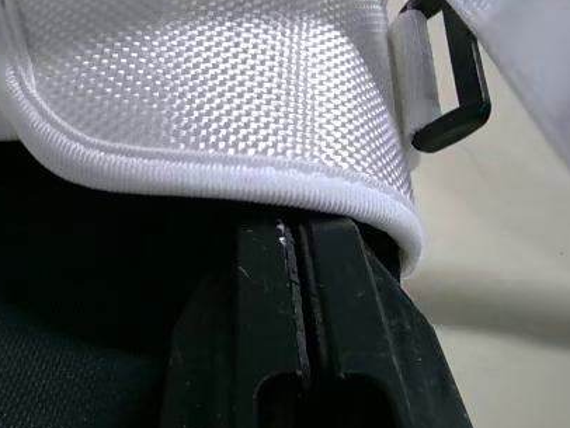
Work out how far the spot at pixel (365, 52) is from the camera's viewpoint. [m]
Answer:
0.095
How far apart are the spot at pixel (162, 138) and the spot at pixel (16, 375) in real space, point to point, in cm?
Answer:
4.4
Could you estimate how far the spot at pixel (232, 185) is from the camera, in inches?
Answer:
2.8
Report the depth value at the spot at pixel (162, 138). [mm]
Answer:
78
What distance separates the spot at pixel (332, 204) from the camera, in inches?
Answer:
3.0
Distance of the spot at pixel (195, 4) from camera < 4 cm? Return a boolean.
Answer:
false
